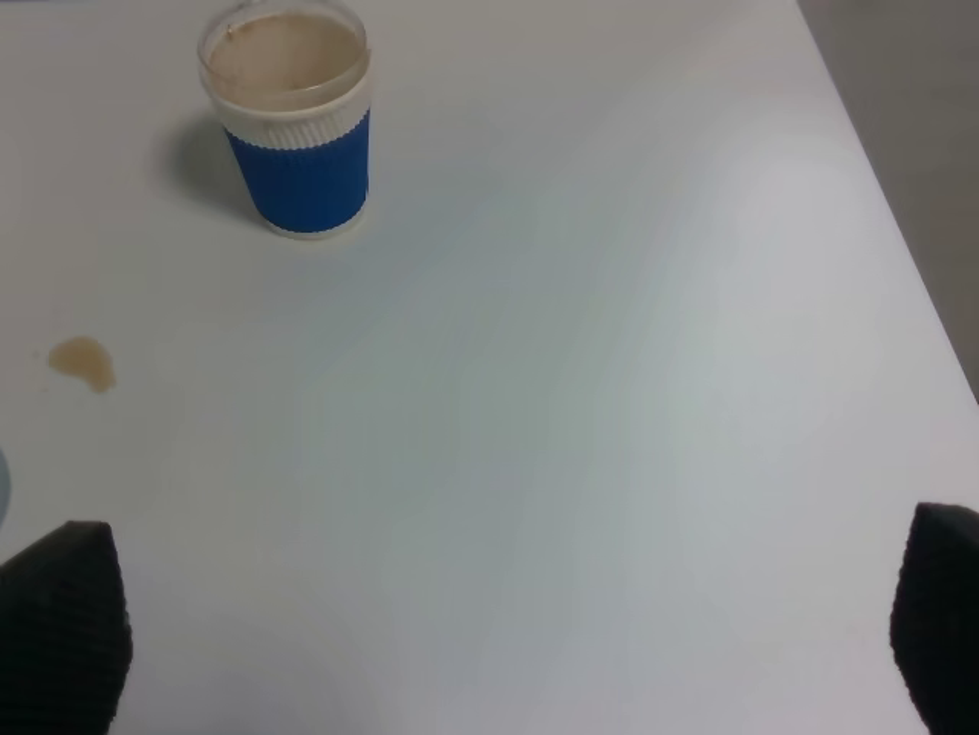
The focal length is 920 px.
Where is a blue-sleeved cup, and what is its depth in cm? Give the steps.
Pixel: (283, 62)
Edges: (221, 119), (369, 119)
Apparent span = 369 - 221 = 148 px
Real span ≈ 6.6 cm
Distance = focal length · real span / apparent span = 920 · 6.6 / 148 = 41.0 cm
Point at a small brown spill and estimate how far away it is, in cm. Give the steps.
Pixel: (83, 359)
Edges: (77, 377), (96, 342)
Apparent span = √((96 - 77)² + (377 - 342)²) = 40 px
Real span ≈ 1.8 cm
Distance = focal length · real span / apparent span = 920 · 1.8 / 40 = 41.4 cm
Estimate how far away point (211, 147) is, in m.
0.501
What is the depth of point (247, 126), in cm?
40.1
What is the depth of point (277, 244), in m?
0.458
